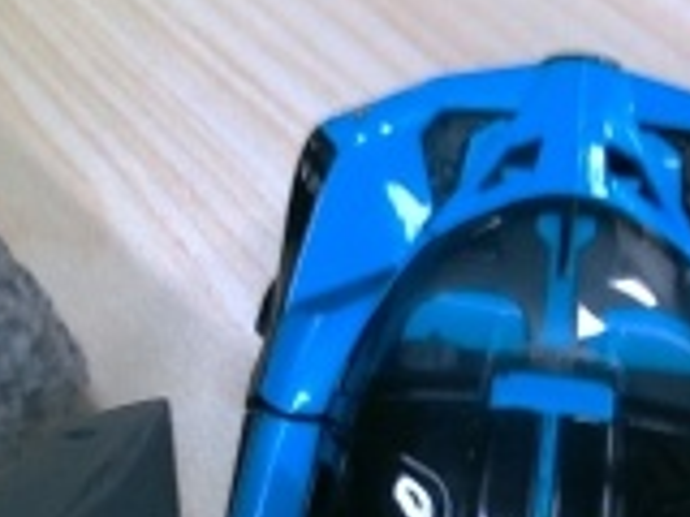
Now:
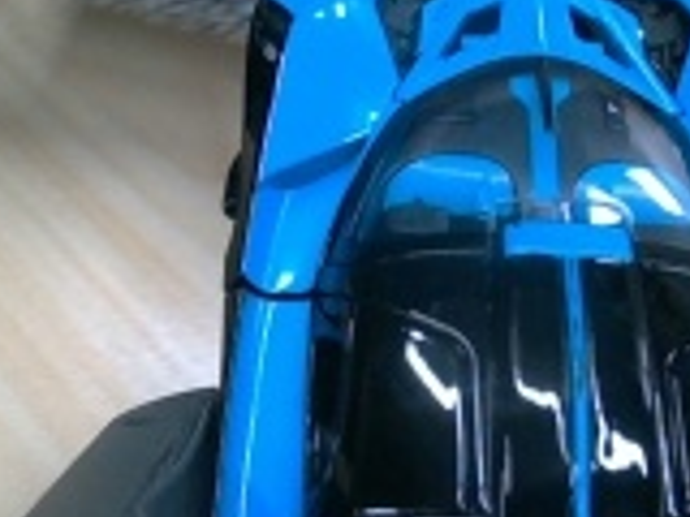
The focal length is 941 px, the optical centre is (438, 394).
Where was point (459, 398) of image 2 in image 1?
moved
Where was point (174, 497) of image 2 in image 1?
on the gripper
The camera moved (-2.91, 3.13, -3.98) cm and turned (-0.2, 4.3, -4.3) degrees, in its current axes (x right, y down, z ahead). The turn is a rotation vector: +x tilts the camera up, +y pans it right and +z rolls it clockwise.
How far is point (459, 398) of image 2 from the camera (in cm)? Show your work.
Match in image 1: it moved, so can't triangulate
Depth ≈ 7.5 cm
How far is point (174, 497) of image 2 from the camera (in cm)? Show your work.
Match in image 1: it moves with the camera, so can't triangulate
Depth ≈ 7.5 cm
